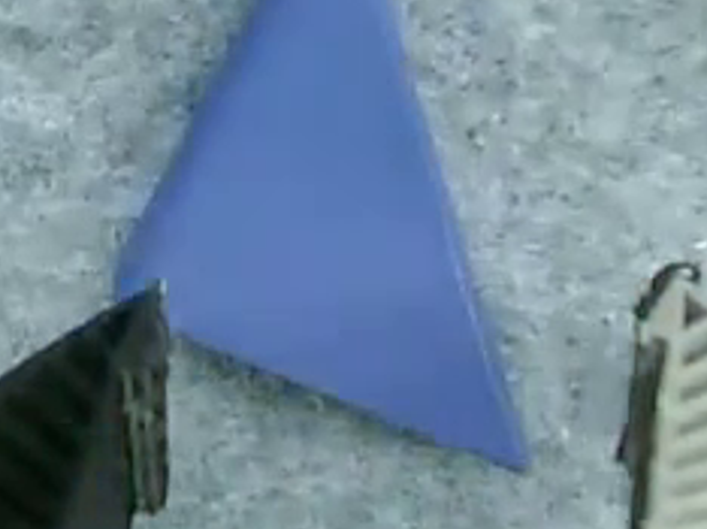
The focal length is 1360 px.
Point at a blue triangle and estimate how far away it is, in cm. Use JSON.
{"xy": [297, 225], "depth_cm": 12.7}
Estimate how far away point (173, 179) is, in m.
0.128
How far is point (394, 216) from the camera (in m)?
0.126
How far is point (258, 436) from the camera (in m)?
0.151
